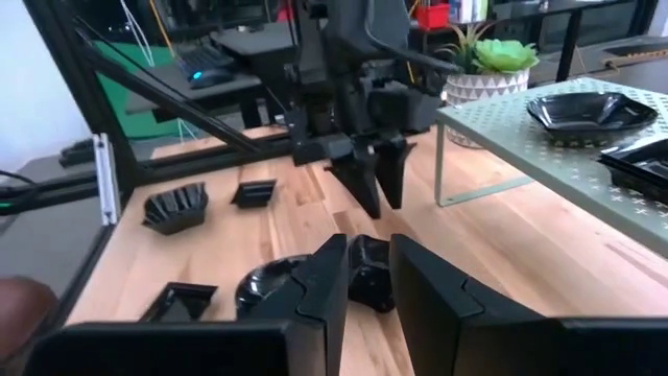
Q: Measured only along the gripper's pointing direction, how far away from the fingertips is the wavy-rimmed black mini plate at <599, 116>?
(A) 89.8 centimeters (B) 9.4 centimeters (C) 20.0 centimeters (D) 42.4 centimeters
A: C
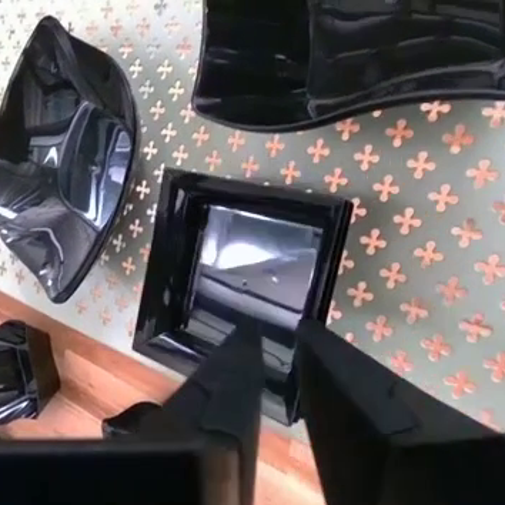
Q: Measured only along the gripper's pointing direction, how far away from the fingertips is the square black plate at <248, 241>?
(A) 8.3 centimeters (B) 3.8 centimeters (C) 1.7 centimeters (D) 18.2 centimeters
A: B
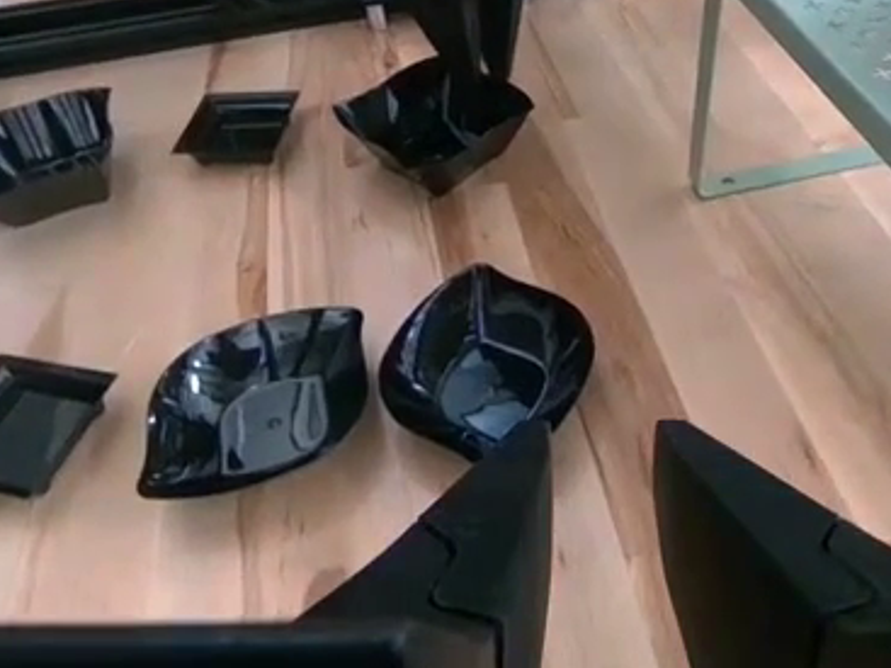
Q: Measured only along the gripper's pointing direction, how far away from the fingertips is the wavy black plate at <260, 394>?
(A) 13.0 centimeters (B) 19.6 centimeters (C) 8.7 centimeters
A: B
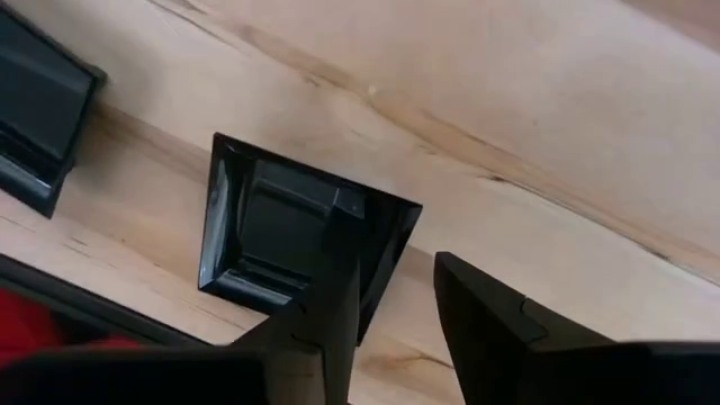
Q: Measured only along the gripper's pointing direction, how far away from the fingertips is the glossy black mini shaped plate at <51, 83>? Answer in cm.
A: 2.1 centimeters
